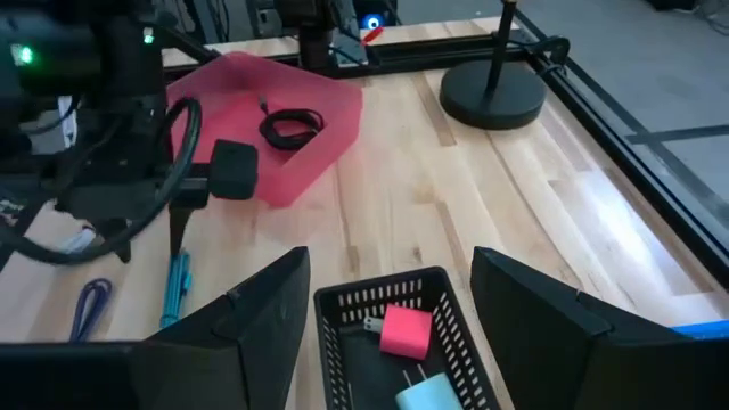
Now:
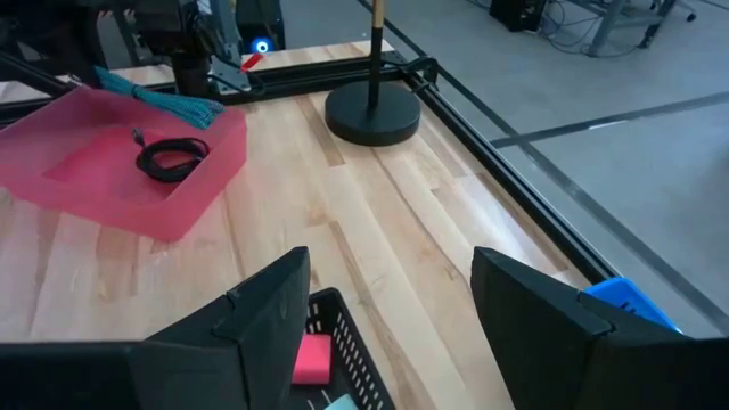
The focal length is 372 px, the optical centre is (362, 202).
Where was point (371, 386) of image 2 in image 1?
[470, 370]
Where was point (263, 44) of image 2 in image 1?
[374, 21]
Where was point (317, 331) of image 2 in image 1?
[416, 307]
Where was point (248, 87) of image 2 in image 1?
[366, 61]
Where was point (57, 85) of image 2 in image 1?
[204, 53]
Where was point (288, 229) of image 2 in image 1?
[395, 204]
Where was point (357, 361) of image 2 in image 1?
[456, 342]
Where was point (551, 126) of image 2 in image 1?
[695, 126]
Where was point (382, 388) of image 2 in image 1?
[481, 372]
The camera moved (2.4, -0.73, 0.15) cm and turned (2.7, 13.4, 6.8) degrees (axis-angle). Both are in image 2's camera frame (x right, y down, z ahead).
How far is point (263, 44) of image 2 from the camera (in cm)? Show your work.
In image 1: (374, 21)
Lens distortion: small
Without the rotation = (374, 21) rotated by (-2.7, -13.4, -6.8) degrees = (266, 43)
Shift in x = 266 - 263 = 3 px, too small to triangulate
Estimated depth ≈ 196.2 cm
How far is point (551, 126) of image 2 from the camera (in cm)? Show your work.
In image 1: (695, 126)
Lens distortion: small
Without the rotation = (695, 126) rotated by (-2.7, -13.4, -6.8) degrees = (553, 126)
Shift in x = 553 - 551 = 2 px, too small to triangulate
Estimated depth ≈ 224.7 cm
